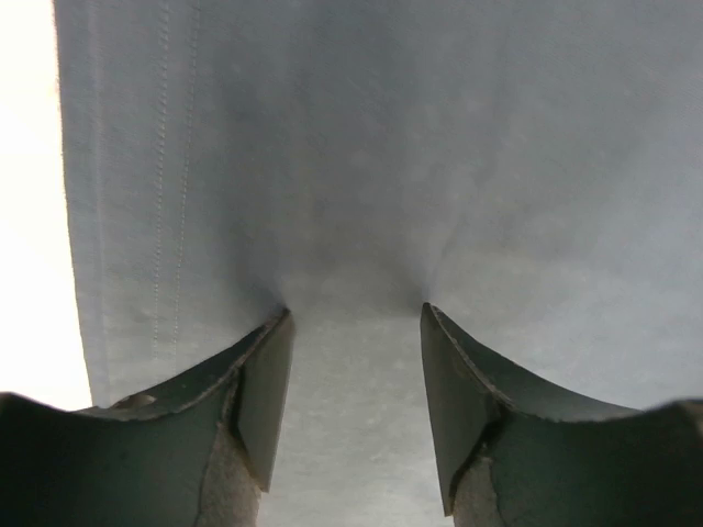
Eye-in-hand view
What distance is the surface at (640, 256) from the camera at, in cm? Just the number.
15.9
Depth to the surface at (52, 359), please. Use cm. Just the number.
14.9
How far is the surface at (169, 405) located from the surface at (91, 64), in cm? Just the number.
8.4
Range to the surface at (91, 64), in cm? Just the number.
10.2
Who's farther from the camera here, the surface at (169, 405) or the surface at (398, 88)?
surface at (398, 88)
Which one is deeper in the image, the surface at (293, 56) or the surface at (285, 302)?
surface at (285, 302)
